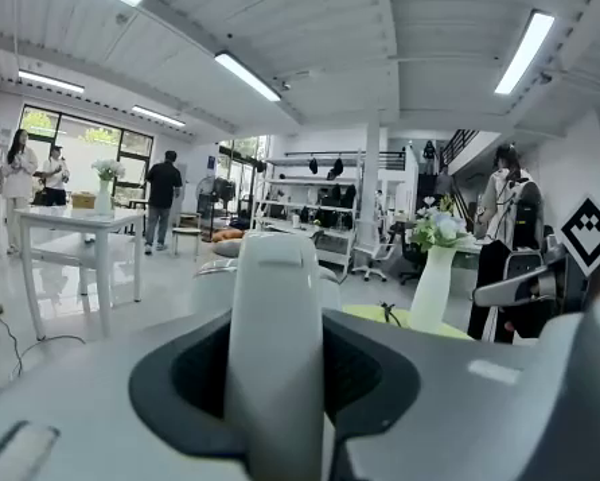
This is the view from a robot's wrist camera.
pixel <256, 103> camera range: 3.01 m.
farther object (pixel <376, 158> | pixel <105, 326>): Pixel <376, 158>.
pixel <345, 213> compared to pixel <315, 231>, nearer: Pixel <315, 231>.
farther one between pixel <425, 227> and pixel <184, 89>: Pixel <184, 89>.
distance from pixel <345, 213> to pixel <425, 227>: 2.69 m.
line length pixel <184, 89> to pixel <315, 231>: 3.12 m.
